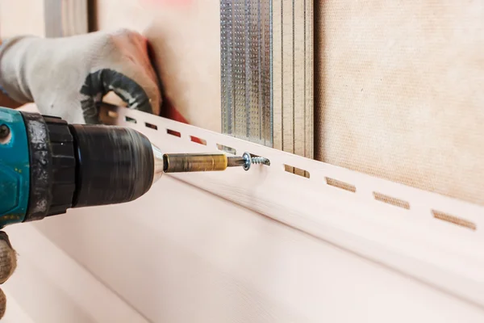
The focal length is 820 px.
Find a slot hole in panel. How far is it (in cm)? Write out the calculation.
Position in the image: (454, 220)
Opposite edges: (431, 212), (476, 227)
Size in pixels = sqrt((476 - 431)^2 + (227 - 212)^2) = 47 px
Actual size: about 2.2 cm
Depth = focal length * actual size / size in pixels = 820 * 2.2 / 47 = 38.4 cm
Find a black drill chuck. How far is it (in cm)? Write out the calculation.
Position in the image: (85, 165)
Opposite edges: (31, 165), (154, 164)
Size in pixels = sqrt((154 - 31)^2 + (165 - 164)^2) = 123 px
Actual size: about 6.2 cm
Depth = focal length * actual size / size in pixels = 820 * 6.2 / 123 = 41.3 cm
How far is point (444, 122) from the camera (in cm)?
39.6
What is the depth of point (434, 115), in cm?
40.0
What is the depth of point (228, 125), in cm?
52.4
